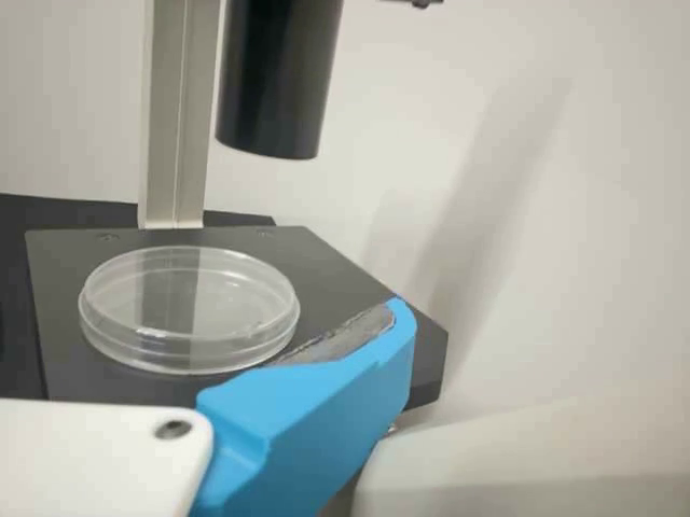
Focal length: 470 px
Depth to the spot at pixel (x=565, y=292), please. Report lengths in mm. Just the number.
448
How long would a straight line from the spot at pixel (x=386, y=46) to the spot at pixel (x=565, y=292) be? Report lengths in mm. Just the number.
318
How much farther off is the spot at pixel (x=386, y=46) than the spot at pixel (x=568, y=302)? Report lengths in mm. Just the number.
68
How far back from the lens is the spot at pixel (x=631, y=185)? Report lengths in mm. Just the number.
406
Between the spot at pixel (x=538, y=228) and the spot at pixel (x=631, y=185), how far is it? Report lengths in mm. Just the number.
83
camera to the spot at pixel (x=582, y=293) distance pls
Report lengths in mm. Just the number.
440
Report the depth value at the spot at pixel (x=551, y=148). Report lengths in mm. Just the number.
437
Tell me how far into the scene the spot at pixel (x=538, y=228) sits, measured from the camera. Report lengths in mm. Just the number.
452
